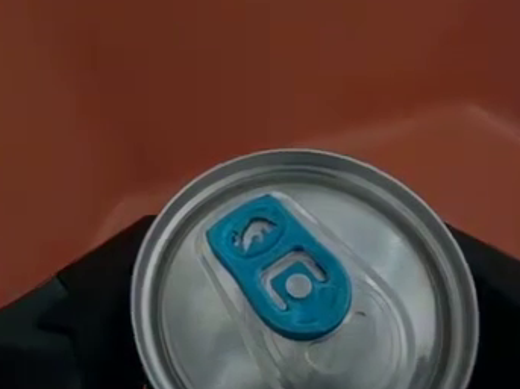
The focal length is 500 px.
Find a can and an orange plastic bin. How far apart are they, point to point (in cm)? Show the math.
Can: at (303, 298), depth ≈ 6.8 cm
Orange plastic bin: at (425, 35), depth ≈ 22.4 cm
Gap in the image plane ≈ 10.8 cm
Depth gap = 22.4 - 6.8 = 15.6 cm
Distance = sqrt(gap in the image plane^2 + depth gap^2) = sqrt(10.8^2 + 15.6^2) = 19.0 cm
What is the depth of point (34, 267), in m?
0.152
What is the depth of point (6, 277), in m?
0.132
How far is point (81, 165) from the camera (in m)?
0.192
